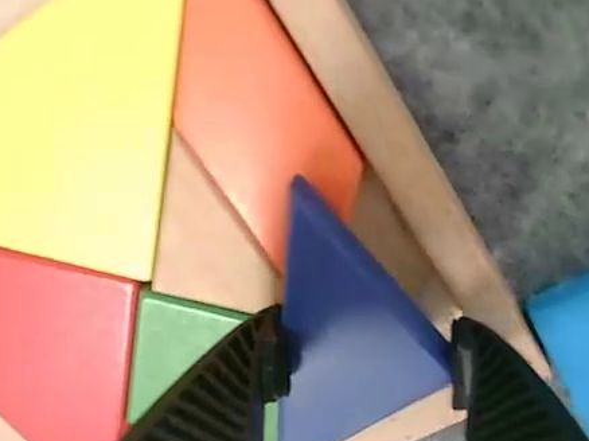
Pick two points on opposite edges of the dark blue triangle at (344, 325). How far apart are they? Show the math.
Physical size ≈ 2.9 cm
Edges: (285, 324), (435, 329)
Apparent size = √((435 - 285)² + (329 - 324)²) = 150 px
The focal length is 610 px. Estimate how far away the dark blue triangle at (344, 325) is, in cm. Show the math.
Distance from the camera = focal length × physical size / apparent size = 610 × 2.9 / 150 = 11.8 cm
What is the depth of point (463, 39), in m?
0.112
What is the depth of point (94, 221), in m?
0.126
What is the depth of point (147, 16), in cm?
10.9
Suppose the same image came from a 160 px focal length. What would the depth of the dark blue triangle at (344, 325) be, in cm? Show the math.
Distance from the camera = focal length × physical size / apparent size = 160 × 2.9 / 150 = 3.1 cm
